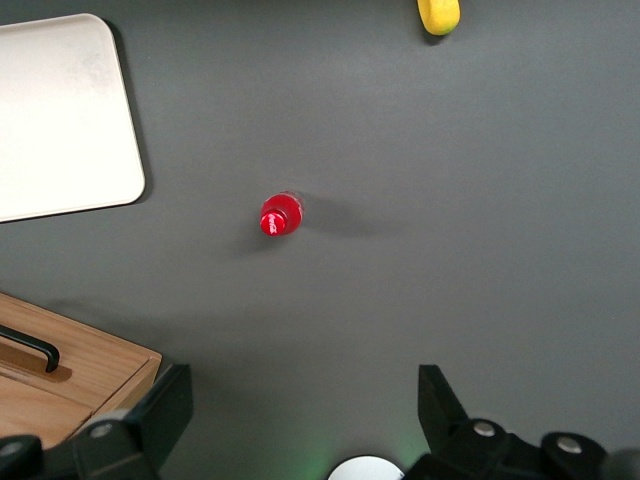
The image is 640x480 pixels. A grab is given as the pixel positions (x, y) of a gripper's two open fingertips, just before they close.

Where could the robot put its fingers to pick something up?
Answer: [[271, 188], [285, 249]]

